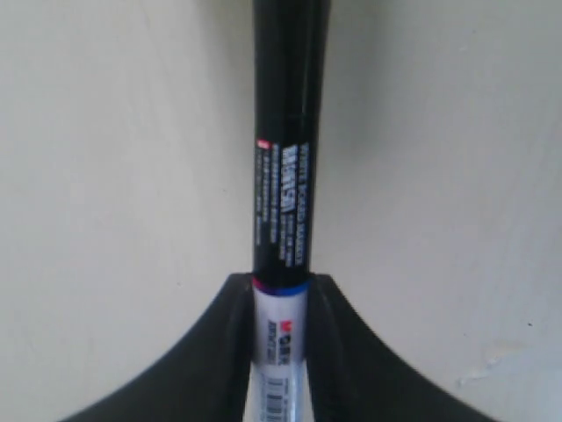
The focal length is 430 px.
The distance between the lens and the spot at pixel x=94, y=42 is 136 millimetres.
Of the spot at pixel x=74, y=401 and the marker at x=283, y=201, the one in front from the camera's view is the marker at x=283, y=201.
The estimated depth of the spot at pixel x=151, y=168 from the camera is 158 millimetres.
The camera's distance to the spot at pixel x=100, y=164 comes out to 157 millimetres.
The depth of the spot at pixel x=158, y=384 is 67 millimetres.
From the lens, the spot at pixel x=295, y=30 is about 78 millimetres away.
